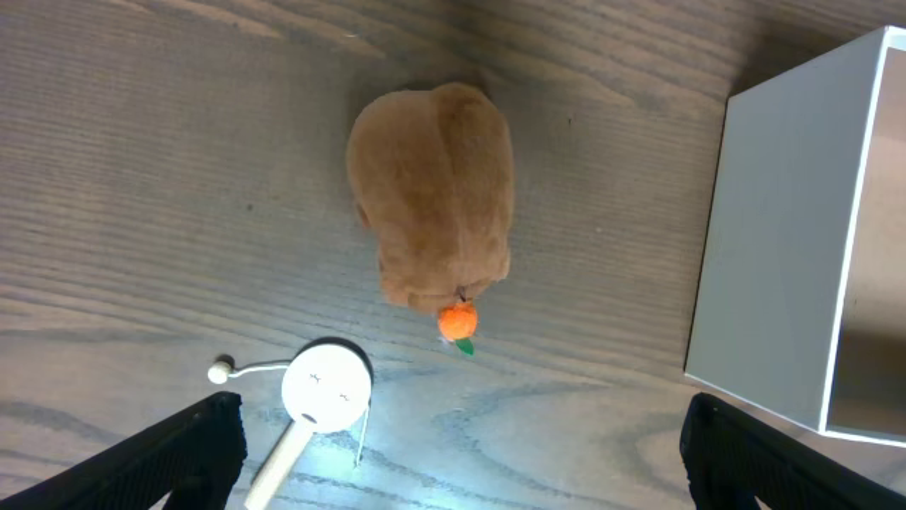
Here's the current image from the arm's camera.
How far must the end effector move forward until its tips are level with the brown plush toy at (429, 150)? In centimeters, please.
12.6 cm.
Would you say the small orange tuft at (457, 318) is less than 20 cm from the gripper's fingertips? Yes or no?
Yes.
wrist camera vertical offset from the gripper's centerline to the brown plush toy at (429, 150)
In centimeters, please.
Up 2.6 cm.
The gripper needs to line up with the brown plush toy at (429, 150); what side-to-side move does that take? In centimeters, please.
Left 1.1 cm.
